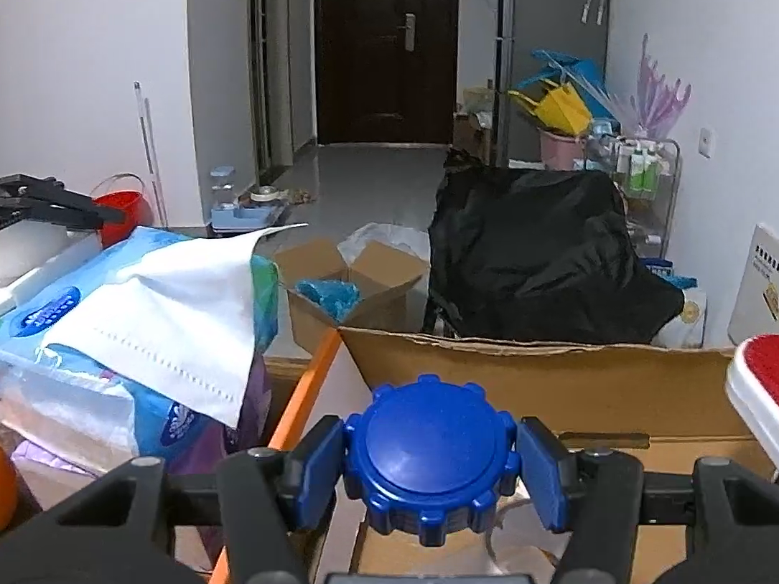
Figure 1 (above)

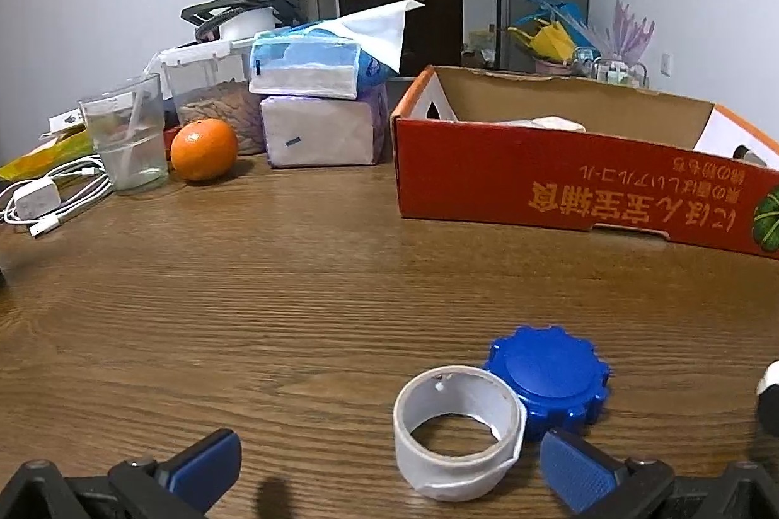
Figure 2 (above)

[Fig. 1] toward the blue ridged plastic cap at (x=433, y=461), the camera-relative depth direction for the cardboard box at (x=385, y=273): closer
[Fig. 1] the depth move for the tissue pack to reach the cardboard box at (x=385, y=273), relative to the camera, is farther
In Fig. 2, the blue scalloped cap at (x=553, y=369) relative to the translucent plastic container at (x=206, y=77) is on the right.
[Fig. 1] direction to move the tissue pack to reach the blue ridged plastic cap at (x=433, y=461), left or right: right
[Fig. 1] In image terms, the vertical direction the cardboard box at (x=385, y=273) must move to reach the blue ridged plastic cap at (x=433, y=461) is down.
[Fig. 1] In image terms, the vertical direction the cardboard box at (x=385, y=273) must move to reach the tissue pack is down.
